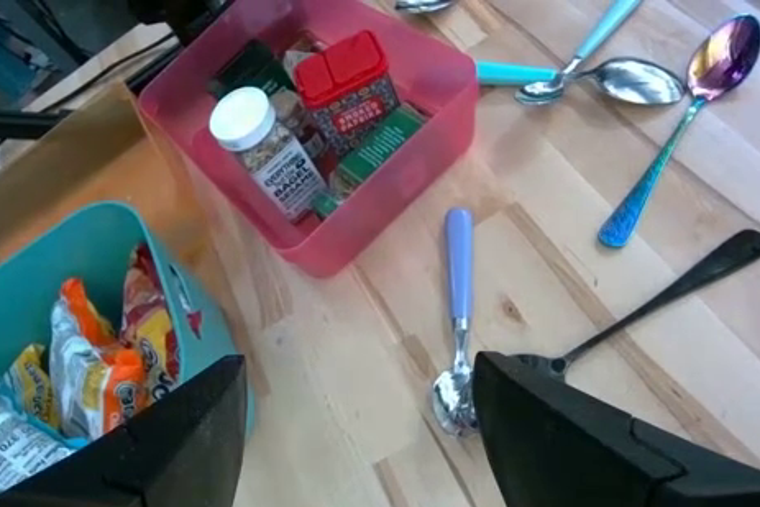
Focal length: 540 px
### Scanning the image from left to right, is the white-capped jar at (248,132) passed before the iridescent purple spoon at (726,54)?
yes

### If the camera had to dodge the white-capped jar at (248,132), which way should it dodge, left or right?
right

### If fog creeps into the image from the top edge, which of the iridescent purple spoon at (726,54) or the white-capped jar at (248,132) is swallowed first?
the iridescent purple spoon

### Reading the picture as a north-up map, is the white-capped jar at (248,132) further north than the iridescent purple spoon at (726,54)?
no

